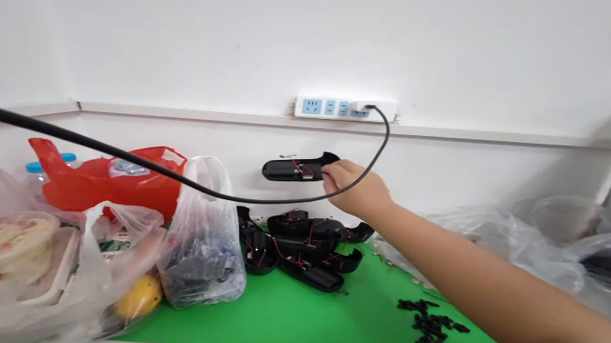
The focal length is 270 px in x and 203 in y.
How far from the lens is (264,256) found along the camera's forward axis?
0.514 meters

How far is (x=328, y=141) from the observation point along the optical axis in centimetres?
55.9

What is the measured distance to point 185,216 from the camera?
0.397 metres

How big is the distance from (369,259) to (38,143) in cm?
60.4

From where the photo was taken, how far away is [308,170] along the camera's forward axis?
0.486 meters

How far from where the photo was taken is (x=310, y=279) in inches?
18.09

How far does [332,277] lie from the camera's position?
0.460 metres

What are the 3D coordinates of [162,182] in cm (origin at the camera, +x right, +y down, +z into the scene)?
(-25.6, 2.7, 45.9)

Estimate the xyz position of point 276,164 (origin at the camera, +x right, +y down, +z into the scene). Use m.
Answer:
(-0.055, -0.017, 0.490)

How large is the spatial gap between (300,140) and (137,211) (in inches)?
13.46

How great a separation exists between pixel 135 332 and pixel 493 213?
2.235 ft

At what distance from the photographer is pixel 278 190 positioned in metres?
0.631

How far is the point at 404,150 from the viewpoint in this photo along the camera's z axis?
63.4 cm

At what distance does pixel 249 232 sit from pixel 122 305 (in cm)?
27.0

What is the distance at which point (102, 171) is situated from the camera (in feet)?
1.506

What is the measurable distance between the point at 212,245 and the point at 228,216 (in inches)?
2.42

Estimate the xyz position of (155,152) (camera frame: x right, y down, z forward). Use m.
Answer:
(-0.321, -0.054, 0.551)
